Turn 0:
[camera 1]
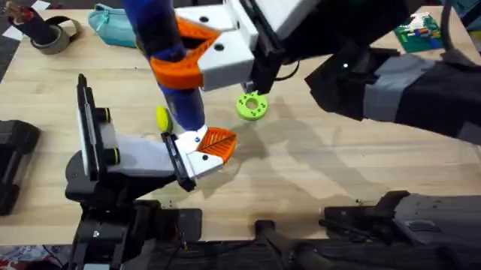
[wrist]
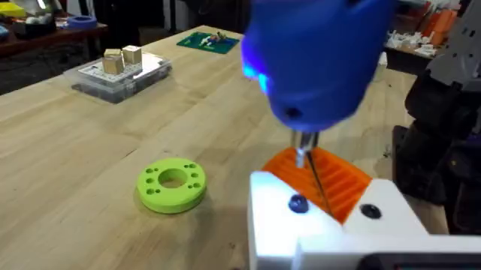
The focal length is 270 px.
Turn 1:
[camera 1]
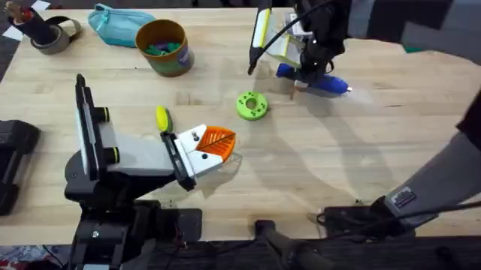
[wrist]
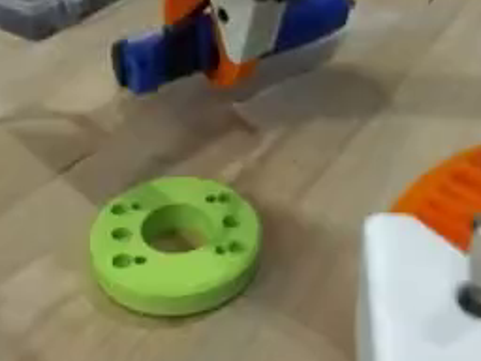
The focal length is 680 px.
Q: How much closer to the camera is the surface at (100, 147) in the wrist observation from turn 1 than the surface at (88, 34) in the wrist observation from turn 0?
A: 797 millimeters.
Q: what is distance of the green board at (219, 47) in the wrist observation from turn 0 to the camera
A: 859 millimeters.
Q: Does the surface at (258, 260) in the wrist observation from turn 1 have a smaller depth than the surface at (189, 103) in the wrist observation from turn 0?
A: Yes.
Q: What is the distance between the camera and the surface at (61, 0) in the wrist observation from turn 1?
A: 556 millimeters.
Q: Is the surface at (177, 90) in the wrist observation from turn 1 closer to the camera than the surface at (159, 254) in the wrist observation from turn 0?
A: No.
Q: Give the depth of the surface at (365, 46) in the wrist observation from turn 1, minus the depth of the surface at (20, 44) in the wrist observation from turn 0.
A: -441 millimeters.
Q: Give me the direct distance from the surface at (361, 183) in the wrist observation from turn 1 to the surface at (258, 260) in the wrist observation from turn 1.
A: 94 millimeters.
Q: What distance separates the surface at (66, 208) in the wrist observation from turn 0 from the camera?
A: 332 millimeters.
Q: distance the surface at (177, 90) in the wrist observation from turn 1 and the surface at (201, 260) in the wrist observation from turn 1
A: 189 millimeters.
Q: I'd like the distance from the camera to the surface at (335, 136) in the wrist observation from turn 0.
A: 518 millimeters.
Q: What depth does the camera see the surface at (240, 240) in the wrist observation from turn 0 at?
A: 320 millimeters.
